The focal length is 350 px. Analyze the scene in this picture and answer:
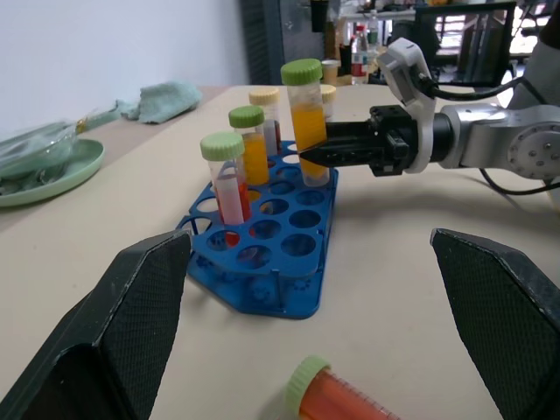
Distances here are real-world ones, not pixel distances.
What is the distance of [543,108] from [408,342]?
0.826ft

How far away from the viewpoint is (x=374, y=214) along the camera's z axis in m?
0.369

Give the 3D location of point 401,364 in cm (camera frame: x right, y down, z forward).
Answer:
(7.7, 10.0, 22.2)

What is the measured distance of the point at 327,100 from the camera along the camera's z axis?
14.87 inches

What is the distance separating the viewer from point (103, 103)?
2.575 ft

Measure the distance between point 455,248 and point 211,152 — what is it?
22.2 centimetres

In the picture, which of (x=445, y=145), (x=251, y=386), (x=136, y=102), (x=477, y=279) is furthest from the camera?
(x=136, y=102)

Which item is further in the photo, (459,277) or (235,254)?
(235,254)

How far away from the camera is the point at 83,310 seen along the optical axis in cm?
6.2

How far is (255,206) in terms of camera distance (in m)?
0.329

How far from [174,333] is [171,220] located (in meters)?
0.337

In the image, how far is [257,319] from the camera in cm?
26.9

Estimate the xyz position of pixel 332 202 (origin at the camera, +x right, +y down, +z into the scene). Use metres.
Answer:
(0.054, -0.009, 0.378)

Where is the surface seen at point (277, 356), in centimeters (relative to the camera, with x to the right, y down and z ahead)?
(-0.4, 10.2, 23.8)

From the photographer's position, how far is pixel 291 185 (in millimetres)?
361

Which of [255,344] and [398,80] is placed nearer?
[255,344]

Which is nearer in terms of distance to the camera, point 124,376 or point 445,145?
point 124,376

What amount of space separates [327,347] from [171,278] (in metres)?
0.183

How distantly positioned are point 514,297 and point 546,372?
14 millimetres

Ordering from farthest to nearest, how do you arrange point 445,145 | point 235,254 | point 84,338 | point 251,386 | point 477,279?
point 445,145, point 235,254, point 251,386, point 477,279, point 84,338

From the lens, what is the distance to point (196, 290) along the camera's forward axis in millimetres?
302

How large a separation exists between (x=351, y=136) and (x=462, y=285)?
0.897ft

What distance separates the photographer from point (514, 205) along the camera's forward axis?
1.176ft
